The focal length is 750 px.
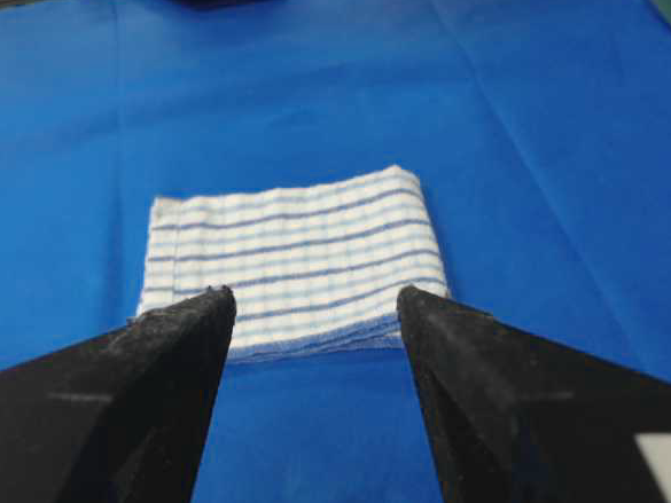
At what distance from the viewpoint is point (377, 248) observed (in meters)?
0.456

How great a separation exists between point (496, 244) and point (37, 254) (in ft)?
0.973

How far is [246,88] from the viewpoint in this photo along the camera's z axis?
611mm

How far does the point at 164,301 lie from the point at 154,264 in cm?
3.5

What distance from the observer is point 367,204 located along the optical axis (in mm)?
484

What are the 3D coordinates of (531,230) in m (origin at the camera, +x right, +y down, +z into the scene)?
(0.123, -0.013, 0.469)

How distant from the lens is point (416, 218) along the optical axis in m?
0.467

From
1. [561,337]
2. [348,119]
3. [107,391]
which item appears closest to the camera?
[107,391]

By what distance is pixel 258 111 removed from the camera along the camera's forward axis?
585 millimetres

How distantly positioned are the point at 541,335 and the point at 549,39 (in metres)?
0.316

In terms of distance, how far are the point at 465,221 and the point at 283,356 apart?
0.498ft

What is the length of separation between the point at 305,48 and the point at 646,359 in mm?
392

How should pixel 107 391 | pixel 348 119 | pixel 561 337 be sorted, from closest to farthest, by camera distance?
pixel 107 391 < pixel 561 337 < pixel 348 119

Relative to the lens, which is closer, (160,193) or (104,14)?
(160,193)

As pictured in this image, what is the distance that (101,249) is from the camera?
0.487 meters

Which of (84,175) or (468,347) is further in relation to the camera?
(84,175)

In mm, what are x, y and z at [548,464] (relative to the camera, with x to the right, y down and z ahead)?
(23, 23, 81)

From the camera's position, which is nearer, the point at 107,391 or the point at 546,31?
the point at 107,391

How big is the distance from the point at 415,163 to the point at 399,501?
0.254 metres

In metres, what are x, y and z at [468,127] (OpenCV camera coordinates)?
(0.097, -0.091, 0.549)

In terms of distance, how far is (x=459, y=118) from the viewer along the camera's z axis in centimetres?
55.8

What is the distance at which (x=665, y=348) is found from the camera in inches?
15.66

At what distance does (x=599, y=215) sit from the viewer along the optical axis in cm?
47.4
